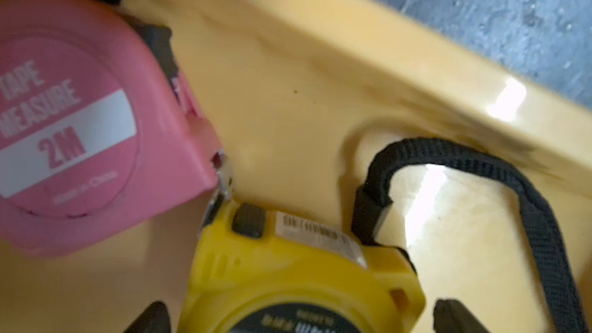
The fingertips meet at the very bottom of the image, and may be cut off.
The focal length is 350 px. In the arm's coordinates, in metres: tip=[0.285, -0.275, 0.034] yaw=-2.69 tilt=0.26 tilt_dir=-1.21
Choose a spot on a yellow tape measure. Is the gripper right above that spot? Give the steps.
Yellow tape measure: pixel (302, 308)
Where the gripper would land: (299, 323)
Offset right in the picture: about 0.001 m
Offset up in the picture: about 0.017 m
Picture right, in the arm's axes = (cos(yaw), sin(yaw)) = (cos(-2.69), sin(-2.69)) = (-0.900, -0.436)
Picture up, in the arm's axes = (-sin(yaw), cos(yaw)) = (0.436, -0.900)
Move = offset right * picture right + offset up * picture up = 0.001 * (-0.900, -0.436) + 0.017 * (0.436, -0.900) = (0.007, -0.016) m
New position = tip + move = (0.285, -0.275) + (0.007, -0.016) = (0.292, -0.291) m
Length of the move = sqrt(0.007^2 + (-0.016)^2) = 0.017 m
Lined up (within 0.02 m)? 0.017 < 0.02, so yes
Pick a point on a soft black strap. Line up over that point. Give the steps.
Soft black strap: pixel (410, 152)
Where the gripper would land: (299, 323)
Offset right in the picture: about 0.033 m
Offset up in the picture: about 0.042 m
Picture right, in the arm's axes = (cos(yaw), sin(yaw)) = (cos(-2.69), sin(-2.69)) = (-0.900, -0.436)
Picture up, in the arm's axes = (-sin(yaw), cos(yaw)) = (0.436, -0.900)
Move = offset right * picture right + offset up * picture up = 0.033 * (-0.900, -0.436) + 0.042 * (0.436, -0.900) = (-0.011, -0.052) m
New position = tip + move = (0.285, -0.275) + (-0.011, -0.052) = (0.274, -0.327) m
Length of the move = sqrt((-0.011)^2 + (-0.052)^2) = 0.053 m
Lined up to begin with (within 0.02 m)? 0.053 >= 0.02, so no
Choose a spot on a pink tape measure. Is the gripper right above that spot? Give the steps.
Pink tape measure: pixel (76, 143)
Where the gripper would land: (299, 323)
Offset right in the picture: about -0.049 m
Offset up in the picture: about 0.049 m
Picture right, in the arm's axes = (cos(yaw), sin(yaw)) = (cos(-2.69), sin(-2.69)) = (-0.900, -0.436)
Picture up, in the arm's axes = (-sin(yaw), cos(yaw)) = (0.436, -0.900)
Move = offset right * picture right + offset up * picture up = -0.049 * (-0.900, -0.436) + 0.049 * (0.436, -0.900) = (0.065, -0.023) m
New position = tip + move = (0.285, -0.275) + (0.065, -0.023) = (0.350, -0.298) m
Length of the move = sqrt(0.065^2 + (-0.023)^2) = 0.069 m
Lined up (within 0.02 m)? 0.069 >= 0.02, so no
